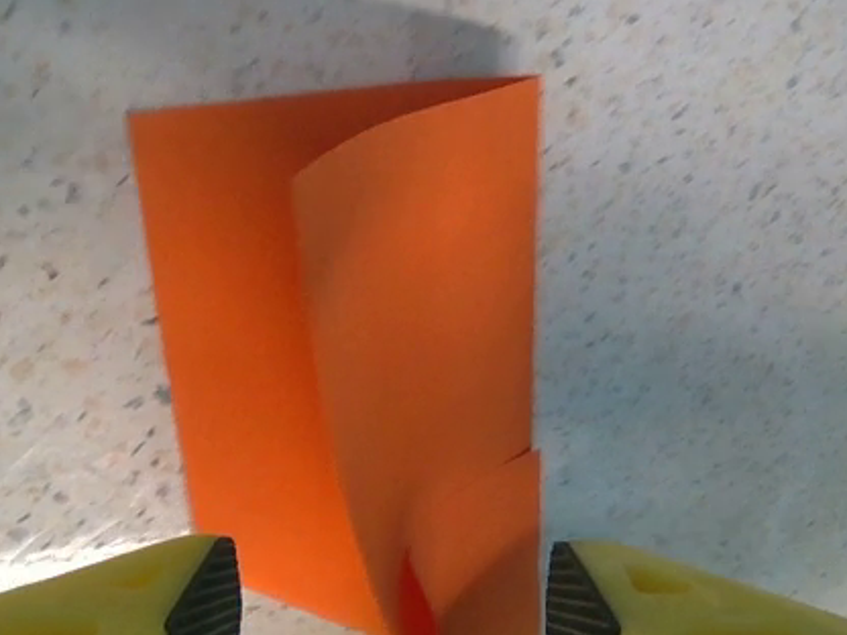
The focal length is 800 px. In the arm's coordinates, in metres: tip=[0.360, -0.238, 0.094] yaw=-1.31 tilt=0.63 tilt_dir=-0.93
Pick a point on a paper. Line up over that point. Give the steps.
Paper: pixel (339, 235)
Where the gripper would land: (164, 368)
Offset right in the image: about 0.033 m
Offset up in the image: about 0.026 m
Image right, in the arm's axes = (cos(yaw), sin(yaw)) = (cos(-1.31), sin(-1.31)) = (0.258, -0.966)
Image up, in the arm's axes = (-sin(yaw), cos(yaw)) = (0.966, 0.258)
Move = offset right * image right + offset up * image up = 0.033 * (0.258, -0.966) + 0.026 * (0.966, 0.258) = (0.034, -0.025) m
Target = tip + move = (0.360, -0.238) + (0.034, -0.025) = (0.394, -0.263) m
Distance to move = sqrt(0.034^2 + (-0.025)^2) = 0.042 m
Already lined up (within 0.02 m)? 0.042 >= 0.02, so no
